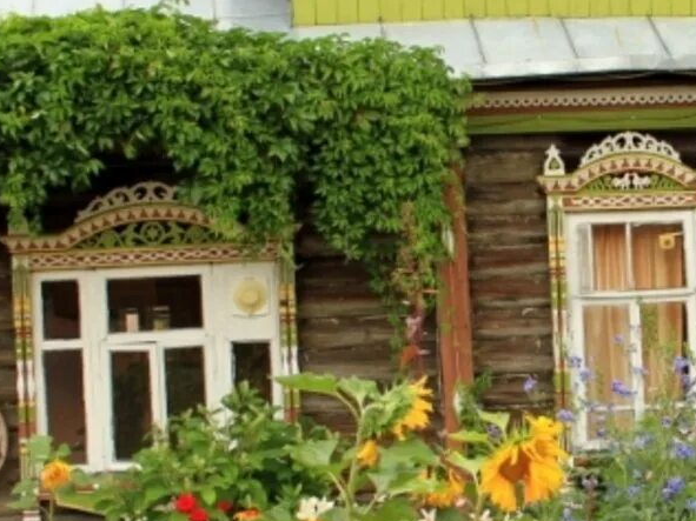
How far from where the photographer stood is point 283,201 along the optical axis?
1040 cm

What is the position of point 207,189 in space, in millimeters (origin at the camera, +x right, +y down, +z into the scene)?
(-731, -371, 10306)

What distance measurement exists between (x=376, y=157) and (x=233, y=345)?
4.62 feet

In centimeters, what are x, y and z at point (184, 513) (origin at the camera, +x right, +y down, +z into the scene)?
(-70, 109, 843)

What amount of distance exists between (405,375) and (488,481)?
6.21 meters

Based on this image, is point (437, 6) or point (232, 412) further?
point (437, 6)

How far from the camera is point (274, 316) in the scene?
35.8 feet

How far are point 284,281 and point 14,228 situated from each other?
4.87 ft

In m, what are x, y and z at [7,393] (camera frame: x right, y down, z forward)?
(-1.88, 0.74, 10.93)

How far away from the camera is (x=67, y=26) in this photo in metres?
10.2

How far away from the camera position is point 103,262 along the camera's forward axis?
35.7 ft

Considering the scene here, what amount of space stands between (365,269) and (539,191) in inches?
43.3

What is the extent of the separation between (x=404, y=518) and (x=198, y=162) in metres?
6.00

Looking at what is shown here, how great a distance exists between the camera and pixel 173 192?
10764 millimetres

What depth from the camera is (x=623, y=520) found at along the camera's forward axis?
6.02 metres

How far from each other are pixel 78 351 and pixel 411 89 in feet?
7.80

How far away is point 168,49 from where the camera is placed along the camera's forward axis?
10.2 meters

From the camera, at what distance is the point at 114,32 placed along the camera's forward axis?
10180 mm

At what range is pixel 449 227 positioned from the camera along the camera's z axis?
10.8 metres
